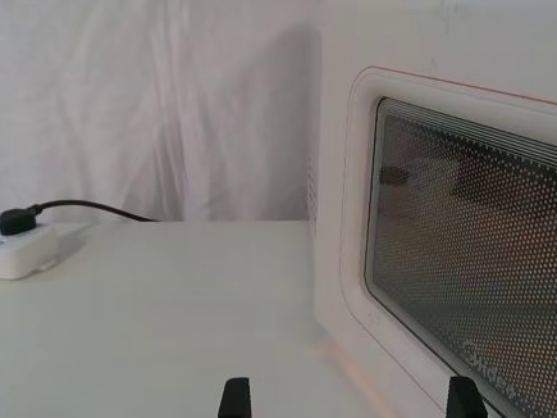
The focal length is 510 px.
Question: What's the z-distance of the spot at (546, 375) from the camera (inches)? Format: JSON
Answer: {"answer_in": 7.7}

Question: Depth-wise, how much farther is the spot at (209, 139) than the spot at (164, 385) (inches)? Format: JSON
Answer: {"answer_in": 12.6}

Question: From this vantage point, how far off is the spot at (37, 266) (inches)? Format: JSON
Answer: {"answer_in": 20.0}

